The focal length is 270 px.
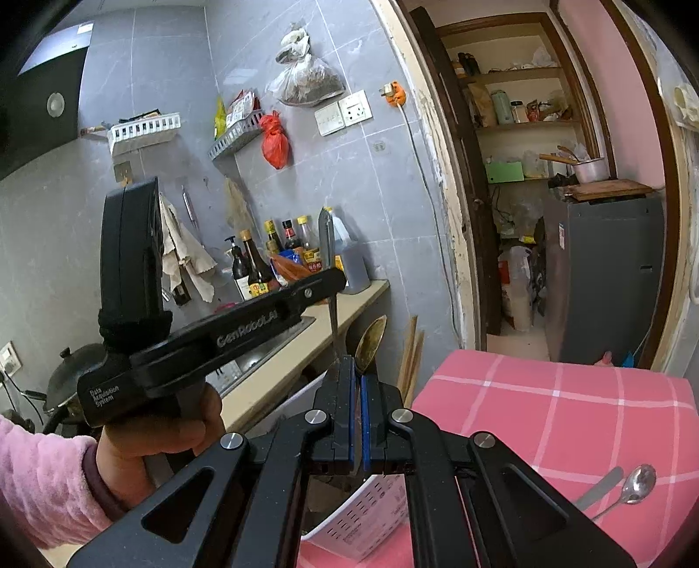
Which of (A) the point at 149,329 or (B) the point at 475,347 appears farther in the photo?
(B) the point at 475,347

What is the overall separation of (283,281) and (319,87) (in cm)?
58.5

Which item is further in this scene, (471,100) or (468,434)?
(471,100)

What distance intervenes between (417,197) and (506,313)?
1226 millimetres

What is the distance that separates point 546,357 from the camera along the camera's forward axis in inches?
45.90

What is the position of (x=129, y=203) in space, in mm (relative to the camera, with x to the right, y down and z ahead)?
(-100, -41, 86)

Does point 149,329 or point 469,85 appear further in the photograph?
point 469,85

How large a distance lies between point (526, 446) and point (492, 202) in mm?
1779

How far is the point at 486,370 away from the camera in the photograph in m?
0.354

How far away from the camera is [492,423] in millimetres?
274

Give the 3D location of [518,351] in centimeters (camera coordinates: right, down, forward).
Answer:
(95.6, 31.9, 130.6)

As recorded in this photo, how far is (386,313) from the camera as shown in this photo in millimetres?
860

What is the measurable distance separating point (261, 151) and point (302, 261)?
0.438 metres

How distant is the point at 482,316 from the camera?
0.774 meters

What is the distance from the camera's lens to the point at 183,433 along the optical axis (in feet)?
0.300

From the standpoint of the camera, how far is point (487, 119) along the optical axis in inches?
51.33

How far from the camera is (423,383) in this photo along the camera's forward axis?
91.8cm

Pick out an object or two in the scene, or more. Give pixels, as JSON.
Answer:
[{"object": "pink sleeve", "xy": [43, 476]}, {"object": "gold spoon", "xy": [370, 345]}]
